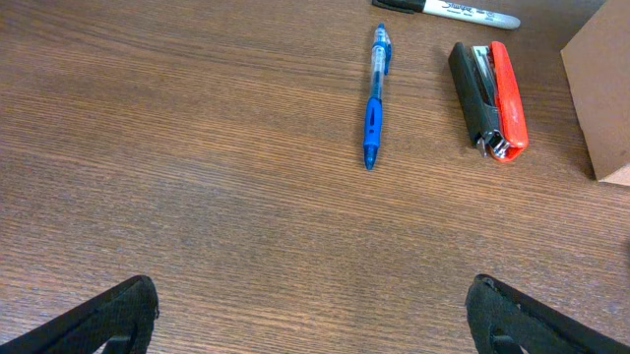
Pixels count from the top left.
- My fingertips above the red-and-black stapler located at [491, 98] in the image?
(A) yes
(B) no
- B
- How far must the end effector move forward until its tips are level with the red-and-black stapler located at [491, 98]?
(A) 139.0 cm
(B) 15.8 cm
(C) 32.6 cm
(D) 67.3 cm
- B
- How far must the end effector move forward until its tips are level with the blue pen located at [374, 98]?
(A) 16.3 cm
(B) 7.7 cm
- A
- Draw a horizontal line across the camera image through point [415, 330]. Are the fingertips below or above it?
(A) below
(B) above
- B
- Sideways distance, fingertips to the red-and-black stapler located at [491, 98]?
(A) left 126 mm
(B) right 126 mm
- B
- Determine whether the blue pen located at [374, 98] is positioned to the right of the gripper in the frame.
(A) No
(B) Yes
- B
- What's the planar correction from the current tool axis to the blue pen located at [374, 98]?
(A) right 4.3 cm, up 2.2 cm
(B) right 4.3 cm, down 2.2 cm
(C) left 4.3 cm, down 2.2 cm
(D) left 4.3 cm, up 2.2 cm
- A
